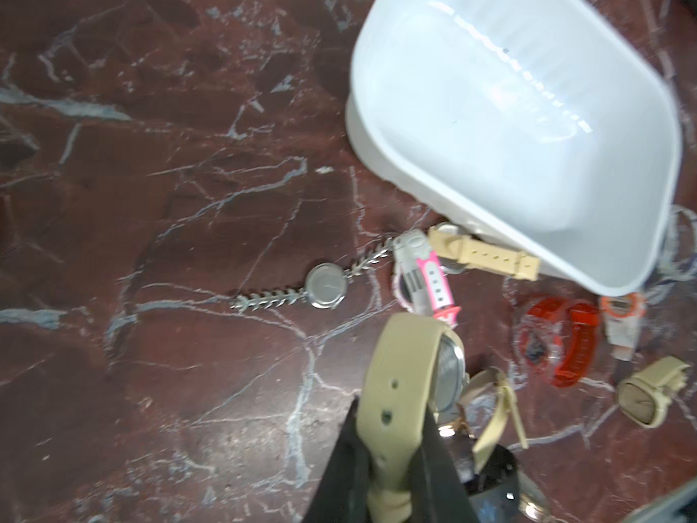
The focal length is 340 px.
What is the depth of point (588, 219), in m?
0.290
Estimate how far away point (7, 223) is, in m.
0.168
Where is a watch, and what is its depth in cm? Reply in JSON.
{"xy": [645, 393], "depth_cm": 29.7}
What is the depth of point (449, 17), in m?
0.262
